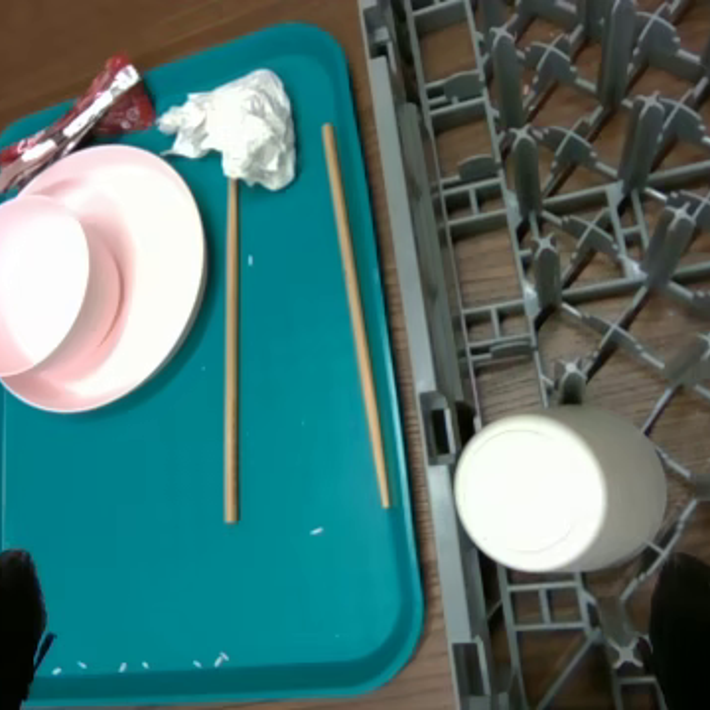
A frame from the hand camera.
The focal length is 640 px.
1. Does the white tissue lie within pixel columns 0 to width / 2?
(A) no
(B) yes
(B) yes
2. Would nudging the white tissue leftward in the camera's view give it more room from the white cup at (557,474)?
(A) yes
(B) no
(A) yes
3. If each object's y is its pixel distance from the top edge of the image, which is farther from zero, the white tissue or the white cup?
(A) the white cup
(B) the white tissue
(A) the white cup
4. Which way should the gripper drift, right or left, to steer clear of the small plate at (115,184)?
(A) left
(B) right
(B) right
